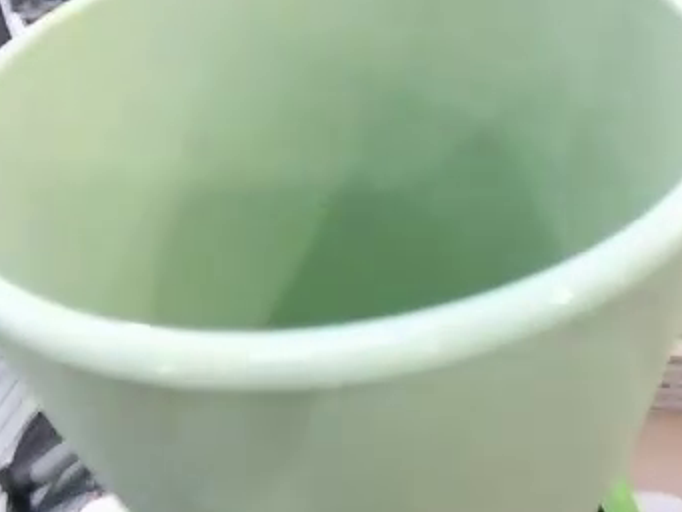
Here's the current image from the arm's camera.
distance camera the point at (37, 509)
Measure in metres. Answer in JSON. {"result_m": 0.642}
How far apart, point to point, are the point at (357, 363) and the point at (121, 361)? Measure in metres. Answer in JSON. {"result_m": 0.018}
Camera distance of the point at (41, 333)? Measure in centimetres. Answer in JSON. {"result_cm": 5.7}
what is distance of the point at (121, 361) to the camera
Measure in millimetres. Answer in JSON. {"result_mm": 55}
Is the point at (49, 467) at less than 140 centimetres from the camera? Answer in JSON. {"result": true}
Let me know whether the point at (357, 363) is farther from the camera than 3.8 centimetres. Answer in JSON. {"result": true}
